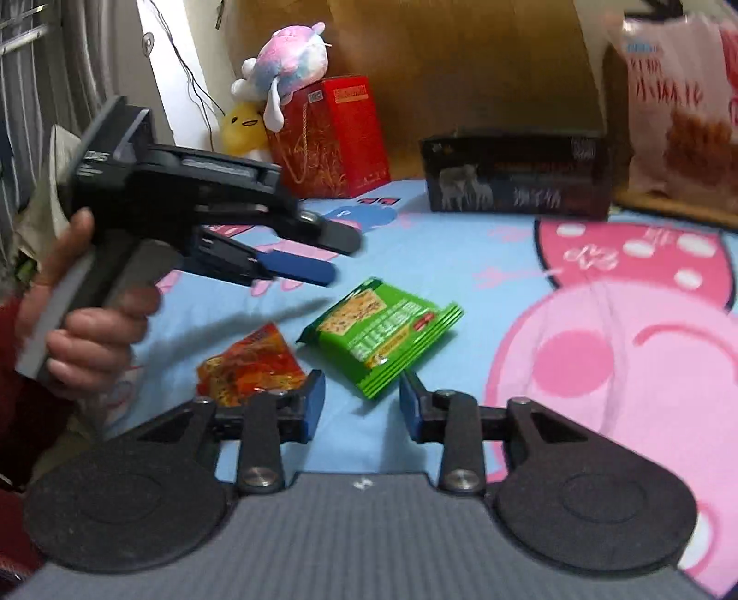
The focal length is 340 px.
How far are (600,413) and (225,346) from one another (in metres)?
0.25

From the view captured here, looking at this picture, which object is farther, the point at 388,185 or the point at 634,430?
the point at 388,185

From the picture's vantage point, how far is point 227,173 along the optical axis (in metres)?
0.14

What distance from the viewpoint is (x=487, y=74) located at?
1.279ft

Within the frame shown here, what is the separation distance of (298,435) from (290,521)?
4.4 cm

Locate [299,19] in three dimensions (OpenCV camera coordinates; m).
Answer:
(-0.116, -0.551, 0.499)

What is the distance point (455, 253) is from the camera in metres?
0.28

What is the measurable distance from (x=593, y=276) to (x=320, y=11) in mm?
634

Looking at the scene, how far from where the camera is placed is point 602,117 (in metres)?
0.33

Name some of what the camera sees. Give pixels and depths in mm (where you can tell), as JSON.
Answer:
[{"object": "orange-red snack packet", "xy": [251, 364]}, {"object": "red gift box", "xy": [332, 138], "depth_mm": 486}, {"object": "green snack packet", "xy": [382, 336], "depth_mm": 178}, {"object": "pink snack bag", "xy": [682, 106]}, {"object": "cartoon bedsheet", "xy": [461, 258], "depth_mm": 268}, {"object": "dark open-topped box", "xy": [516, 184], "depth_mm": 302}]

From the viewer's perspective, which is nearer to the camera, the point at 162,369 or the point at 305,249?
the point at 162,369

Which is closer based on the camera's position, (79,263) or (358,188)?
(79,263)

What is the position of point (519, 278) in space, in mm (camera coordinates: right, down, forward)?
(114, -14, 221)

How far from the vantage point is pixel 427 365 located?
0.18 metres

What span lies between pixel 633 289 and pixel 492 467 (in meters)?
0.16

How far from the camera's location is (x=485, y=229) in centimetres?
30.2

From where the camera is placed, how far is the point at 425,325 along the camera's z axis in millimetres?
178

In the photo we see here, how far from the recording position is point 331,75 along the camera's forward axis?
54.4 cm
